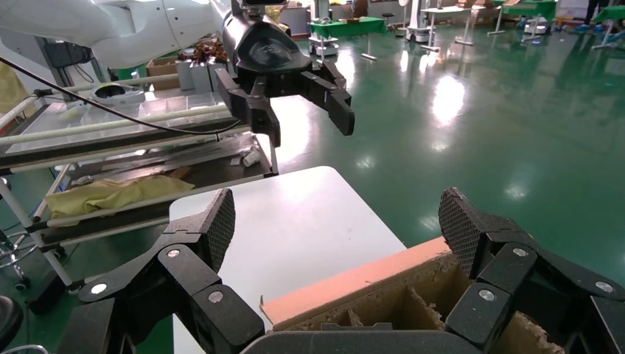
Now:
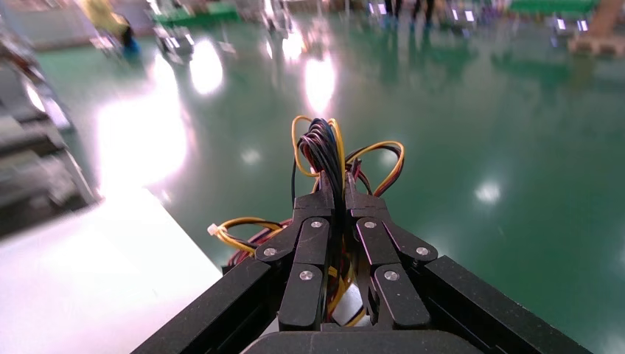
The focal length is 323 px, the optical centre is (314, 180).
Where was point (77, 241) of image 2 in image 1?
[291, 191]
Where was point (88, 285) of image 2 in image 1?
[304, 221]
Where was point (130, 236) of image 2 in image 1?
[327, 196]
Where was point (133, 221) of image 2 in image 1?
[328, 186]
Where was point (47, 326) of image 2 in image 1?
[283, 239]
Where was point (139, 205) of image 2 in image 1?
[330, 175]
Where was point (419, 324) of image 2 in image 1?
on the gripper
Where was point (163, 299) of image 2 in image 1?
[358, 244]
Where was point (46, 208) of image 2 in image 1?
[239, 166]
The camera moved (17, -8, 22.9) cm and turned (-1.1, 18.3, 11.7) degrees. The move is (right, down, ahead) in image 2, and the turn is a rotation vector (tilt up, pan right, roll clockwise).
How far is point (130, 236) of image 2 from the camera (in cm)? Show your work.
Match in image 1: (327, 196)
Lens distortion: small
With the camera's turn undone = (327, 196) rotated by (1.1, -18.3, -11.7) degrees = (225, 198)
Shift in x = 225 - 130 = 95 px
Pixels from centre = 225 - 314 = -89 px
Depth = (focal length × move right - pixels from centre × move ahead) / shift = (323 × 17 - (-89) × 22.9) / 95 = (5491 - (-2038.1)) / 95 = 7529.1 / 95 = 79.3 cm
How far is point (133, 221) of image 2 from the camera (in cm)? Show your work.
Match in image 1: (328, 186)
Lens distortion: small
With the camera's turn undone = (328, 186) rotated by (1.1, -18.3, -11.7) degrees = (224, 188)
Shift in x = 224 - 133 = 91 px
Pixels from centre = 224 - 314 = -90 px
Depth = (focal length × move right - pixels from centre × move ahead) / shift = (323 × 17 - (-90) × 22.9) / 91 = (5491 - (-2061)) / 91 = 7552 / 91 = 83.0 cm
